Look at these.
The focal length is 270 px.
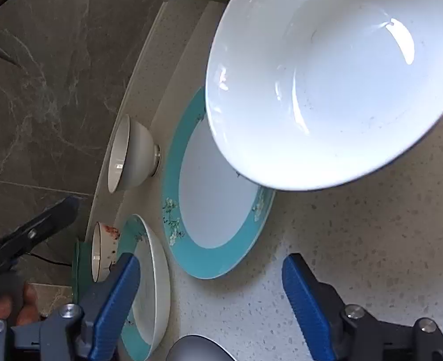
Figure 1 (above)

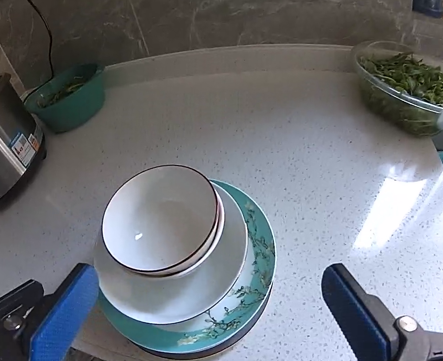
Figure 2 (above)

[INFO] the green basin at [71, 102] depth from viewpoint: 475 millimeters
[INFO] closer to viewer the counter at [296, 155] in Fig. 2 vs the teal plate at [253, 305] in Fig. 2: the teal plate
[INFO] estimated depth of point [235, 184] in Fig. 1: 220 millimeters
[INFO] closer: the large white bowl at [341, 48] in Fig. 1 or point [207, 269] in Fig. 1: the large white bowl at [341, 48] in Fig. 1
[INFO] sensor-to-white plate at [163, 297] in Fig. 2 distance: 217 millimeters
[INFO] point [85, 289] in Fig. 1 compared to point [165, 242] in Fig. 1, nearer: point [165, 242] in Fig. 1
